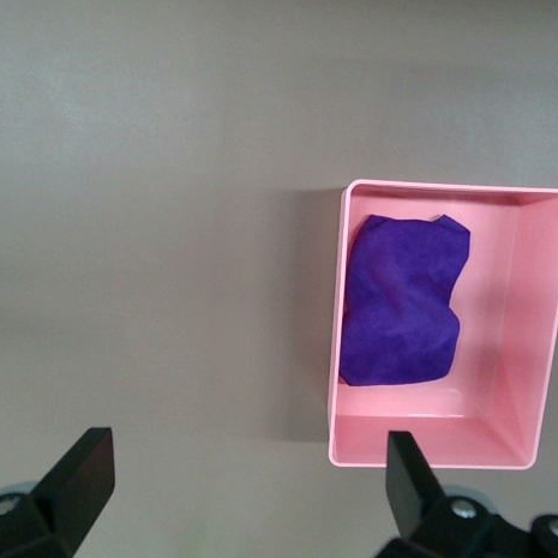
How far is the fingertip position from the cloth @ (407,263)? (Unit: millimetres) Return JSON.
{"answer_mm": 429}

